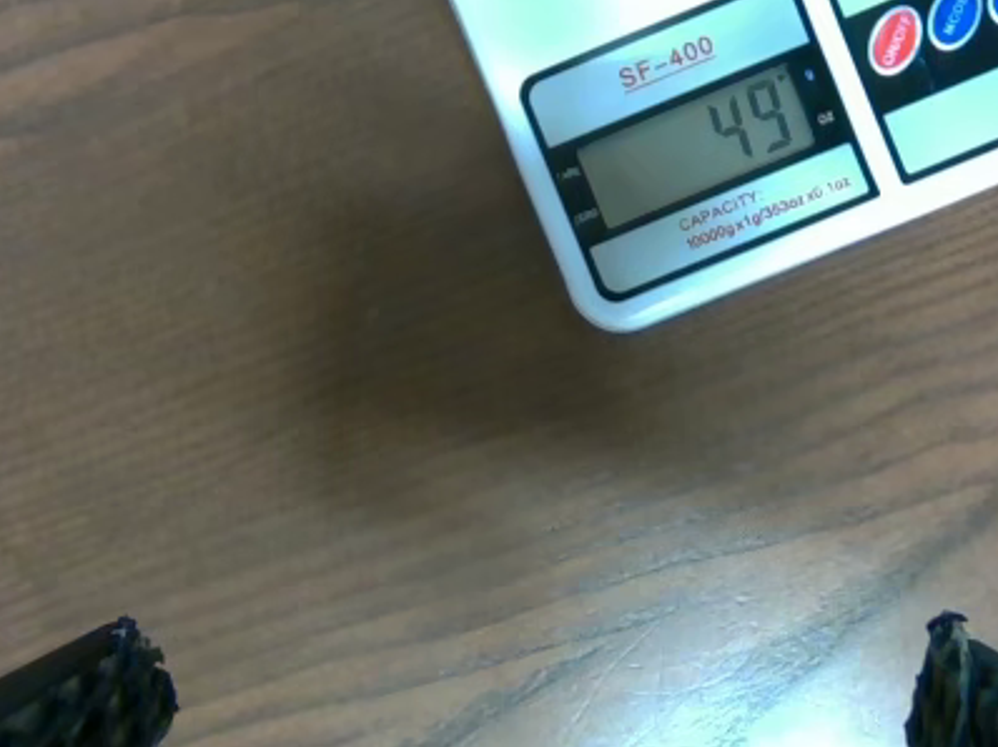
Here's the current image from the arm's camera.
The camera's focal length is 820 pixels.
(1) The display at 710,146 within 0.06 meters of the fingers' ends? (yes/no)
Solution: no
